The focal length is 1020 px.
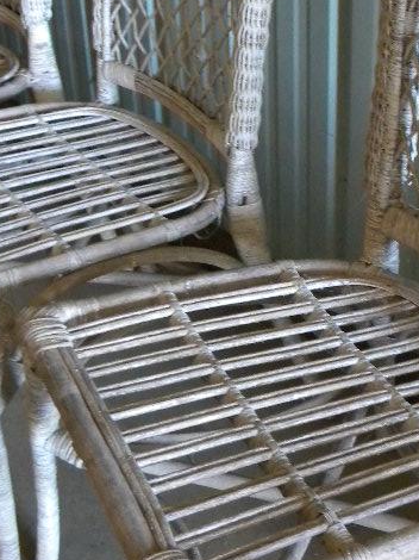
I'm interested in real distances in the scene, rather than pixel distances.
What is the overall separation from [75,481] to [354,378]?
73 centimetres

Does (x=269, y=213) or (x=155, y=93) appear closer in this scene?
(x=155, y=93)

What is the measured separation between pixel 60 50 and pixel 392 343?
4.73 feet

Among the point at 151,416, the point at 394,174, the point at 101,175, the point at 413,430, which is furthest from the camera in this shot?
the point at 151,416

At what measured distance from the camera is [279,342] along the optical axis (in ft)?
3.78

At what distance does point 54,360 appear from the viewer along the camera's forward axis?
105 cm

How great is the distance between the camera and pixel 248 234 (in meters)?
1.38

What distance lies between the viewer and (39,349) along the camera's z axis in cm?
107

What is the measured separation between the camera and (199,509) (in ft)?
2.96

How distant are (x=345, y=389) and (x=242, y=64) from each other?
45 cm

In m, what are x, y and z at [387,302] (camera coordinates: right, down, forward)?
(0.20, 0.02, 1.16)

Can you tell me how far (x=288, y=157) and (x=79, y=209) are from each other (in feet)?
1.78

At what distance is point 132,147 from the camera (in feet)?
4.85

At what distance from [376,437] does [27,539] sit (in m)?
0.71

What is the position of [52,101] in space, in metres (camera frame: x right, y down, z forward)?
(-0.26, -0.29, 1.67)

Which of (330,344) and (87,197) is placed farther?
(87,197)

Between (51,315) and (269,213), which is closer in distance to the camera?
(51,315)

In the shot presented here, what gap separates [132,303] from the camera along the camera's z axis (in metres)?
1.14

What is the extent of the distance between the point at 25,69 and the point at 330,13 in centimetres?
54

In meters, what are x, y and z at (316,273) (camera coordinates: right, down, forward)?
(0.12, -0.01, 1.19)

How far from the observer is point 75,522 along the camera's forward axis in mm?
1555

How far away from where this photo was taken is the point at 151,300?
1.14m

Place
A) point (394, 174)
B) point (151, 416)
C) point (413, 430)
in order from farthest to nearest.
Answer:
point (151, 416), point (394, 174), point (413, 430)
